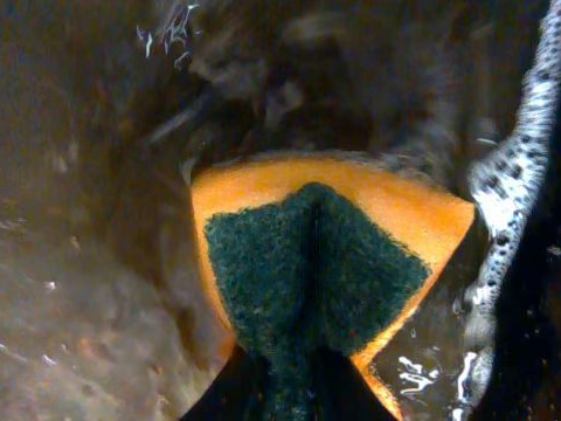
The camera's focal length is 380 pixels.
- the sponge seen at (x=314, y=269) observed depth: 78 mm.
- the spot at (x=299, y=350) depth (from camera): 78 mm.
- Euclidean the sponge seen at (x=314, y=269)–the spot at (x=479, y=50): 56 mm.
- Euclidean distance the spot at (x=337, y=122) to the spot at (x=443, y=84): 23 mm.
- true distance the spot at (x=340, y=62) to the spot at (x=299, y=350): 59 mm.
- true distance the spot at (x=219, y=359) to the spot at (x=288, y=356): 22 mm.
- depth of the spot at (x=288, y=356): 77 mm.
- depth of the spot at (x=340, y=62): 75 mm.
